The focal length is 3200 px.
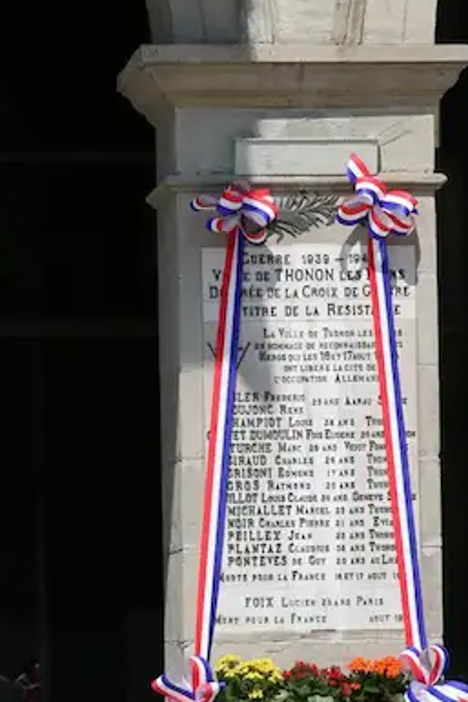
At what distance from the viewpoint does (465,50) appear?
40.9ft

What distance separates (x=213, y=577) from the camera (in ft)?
40.1

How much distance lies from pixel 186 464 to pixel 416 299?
3.65ft

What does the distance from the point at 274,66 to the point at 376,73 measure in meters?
0.40

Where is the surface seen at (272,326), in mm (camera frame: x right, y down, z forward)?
(148, -95, 12395)

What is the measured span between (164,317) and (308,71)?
1.13m

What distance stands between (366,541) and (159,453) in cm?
260

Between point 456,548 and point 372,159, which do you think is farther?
point 456,548

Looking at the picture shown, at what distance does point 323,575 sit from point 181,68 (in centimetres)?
204

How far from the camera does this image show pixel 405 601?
12332 mm

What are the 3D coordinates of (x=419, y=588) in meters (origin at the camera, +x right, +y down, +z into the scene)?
(0.72, 0.92, 12.34)

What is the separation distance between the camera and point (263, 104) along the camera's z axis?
1250cm

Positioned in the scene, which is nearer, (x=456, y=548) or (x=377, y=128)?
(x=377, y=128)

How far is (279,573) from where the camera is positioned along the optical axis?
12.3 meters

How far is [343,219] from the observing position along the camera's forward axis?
489 inches

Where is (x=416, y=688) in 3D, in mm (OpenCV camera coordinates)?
(701, 1299, 12256)

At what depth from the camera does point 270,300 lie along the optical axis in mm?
12415

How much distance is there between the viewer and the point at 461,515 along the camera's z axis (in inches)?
594

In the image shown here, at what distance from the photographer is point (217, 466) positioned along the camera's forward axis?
1227 cm

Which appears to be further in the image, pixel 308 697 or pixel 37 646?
pixel 37 646

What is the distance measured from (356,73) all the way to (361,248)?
677 millimetres
